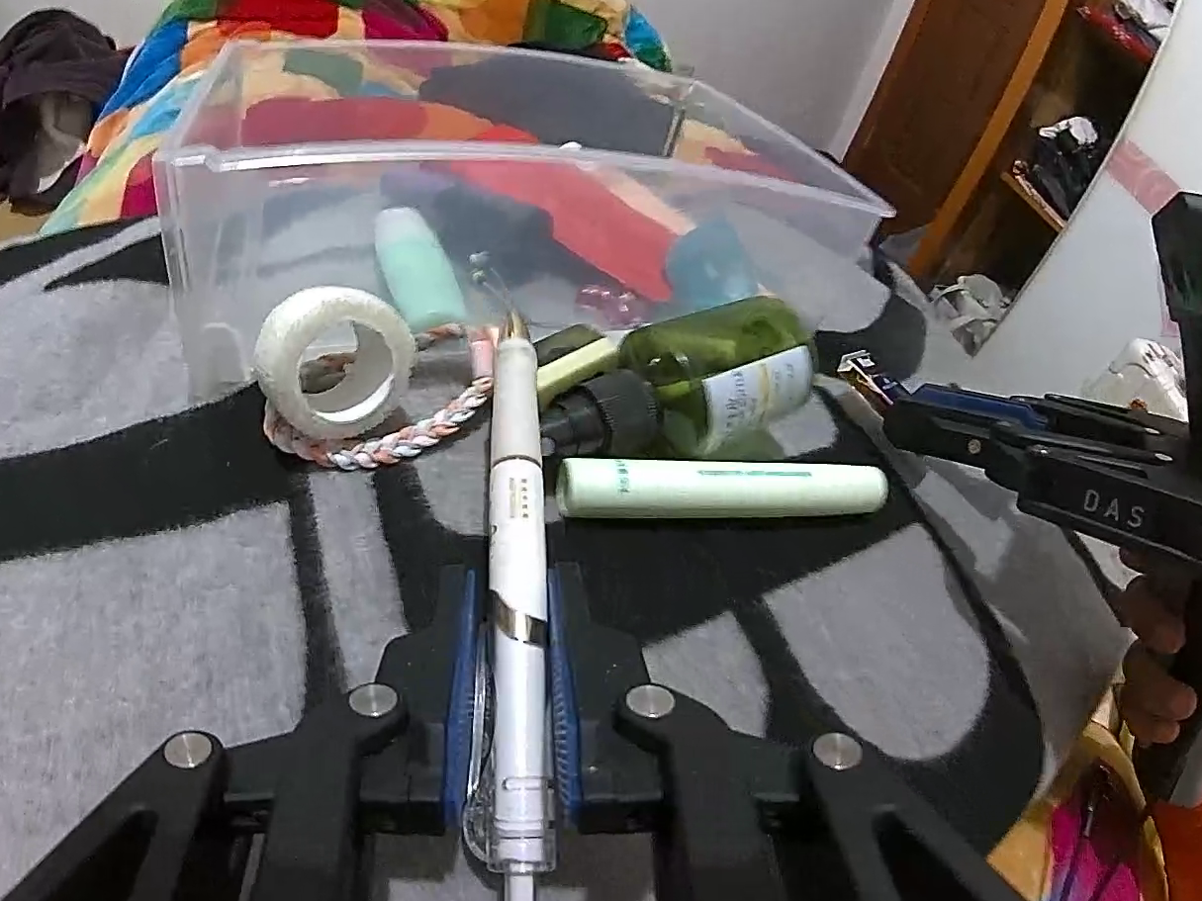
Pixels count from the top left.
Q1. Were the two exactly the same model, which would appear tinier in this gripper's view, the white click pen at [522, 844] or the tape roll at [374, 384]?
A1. The tape roll

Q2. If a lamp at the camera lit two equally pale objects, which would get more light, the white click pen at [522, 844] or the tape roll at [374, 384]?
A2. The white click pen

